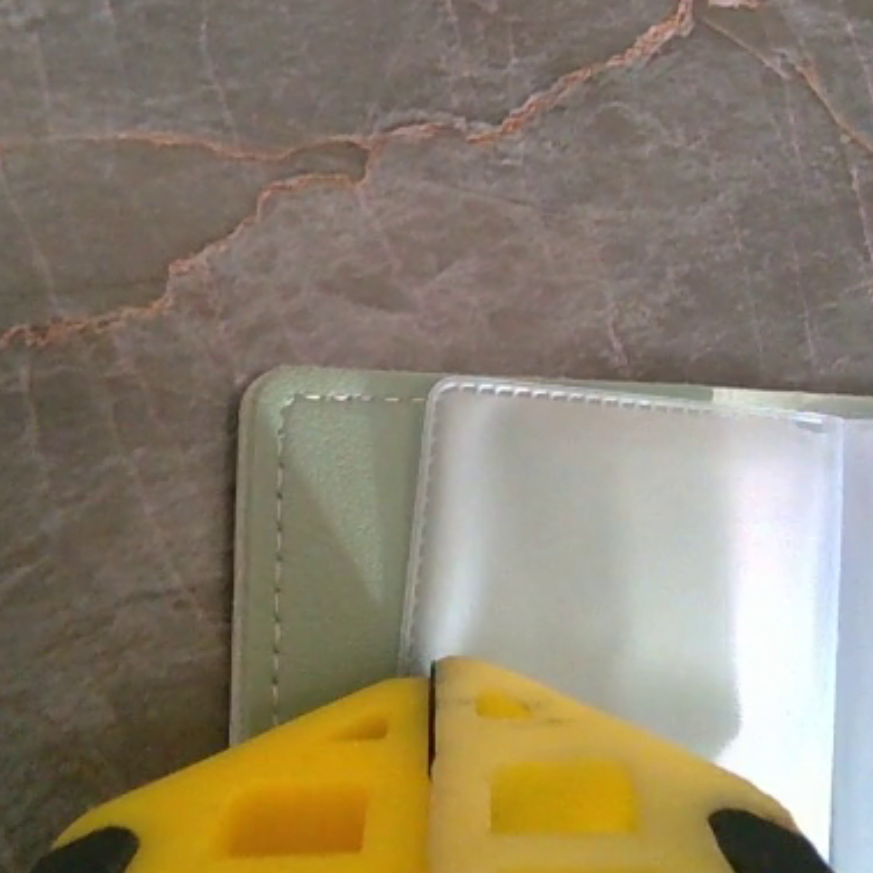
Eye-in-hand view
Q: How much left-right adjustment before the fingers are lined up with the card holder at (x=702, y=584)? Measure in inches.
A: With respect to the gripper tips, the lateral displacement of the card holder at (x=702, y=584) is 1.2 in right.
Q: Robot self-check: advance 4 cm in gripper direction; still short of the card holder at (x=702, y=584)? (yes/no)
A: no
